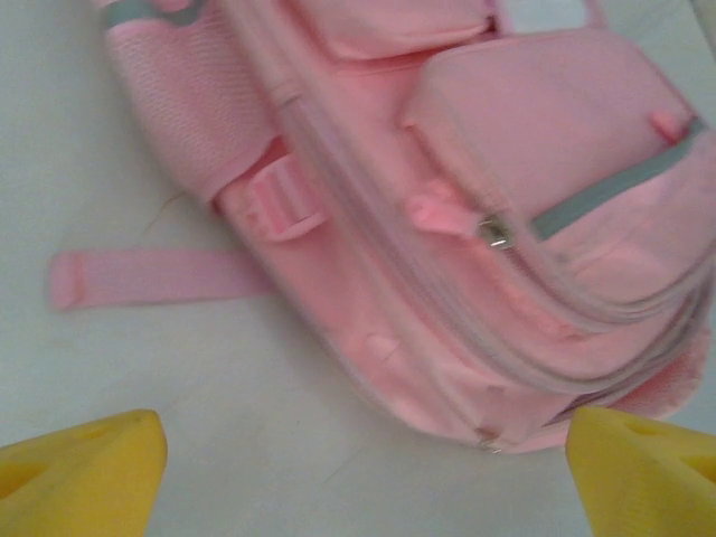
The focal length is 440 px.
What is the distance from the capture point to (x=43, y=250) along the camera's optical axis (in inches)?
7.77

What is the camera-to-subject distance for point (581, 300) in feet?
0.57

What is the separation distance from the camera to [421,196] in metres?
0.18

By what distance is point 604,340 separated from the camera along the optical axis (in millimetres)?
198

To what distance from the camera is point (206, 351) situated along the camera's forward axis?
0.21m

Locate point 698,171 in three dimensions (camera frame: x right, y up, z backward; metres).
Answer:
(0.195, 0.055, -0.249)

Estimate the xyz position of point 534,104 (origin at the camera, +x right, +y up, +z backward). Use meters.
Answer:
(0.089, 0.083, -0.222)

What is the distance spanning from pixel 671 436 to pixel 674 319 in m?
0.21

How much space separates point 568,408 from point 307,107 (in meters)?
0.20

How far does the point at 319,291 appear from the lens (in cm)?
21.0

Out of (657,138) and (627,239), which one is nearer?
(627,239)

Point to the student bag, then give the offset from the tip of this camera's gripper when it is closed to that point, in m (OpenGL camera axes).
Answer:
(470, 168), offset (0.045, 0.076, -0.088)

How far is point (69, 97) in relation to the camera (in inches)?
8.67

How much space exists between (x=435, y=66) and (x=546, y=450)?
0.24 meters

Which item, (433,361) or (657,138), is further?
(657,138)

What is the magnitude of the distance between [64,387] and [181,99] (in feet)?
0.44

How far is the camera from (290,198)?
0.19 m
